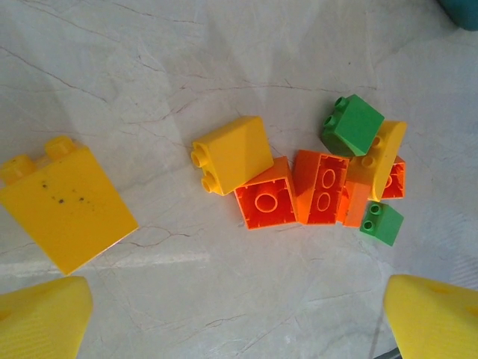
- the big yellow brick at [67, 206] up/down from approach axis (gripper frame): 1.9 cm up
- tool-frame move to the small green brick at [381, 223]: 12.9 cm right; 7.4 cm down; 14.6 cm forward
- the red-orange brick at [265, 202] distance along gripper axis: 8.3 cm
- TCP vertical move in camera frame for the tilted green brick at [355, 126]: Up
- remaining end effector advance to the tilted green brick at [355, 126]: 12.4 cm
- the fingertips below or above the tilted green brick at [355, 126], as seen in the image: Below
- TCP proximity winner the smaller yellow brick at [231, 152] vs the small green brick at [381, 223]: The smaller yellow brick
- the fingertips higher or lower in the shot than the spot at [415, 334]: Higher
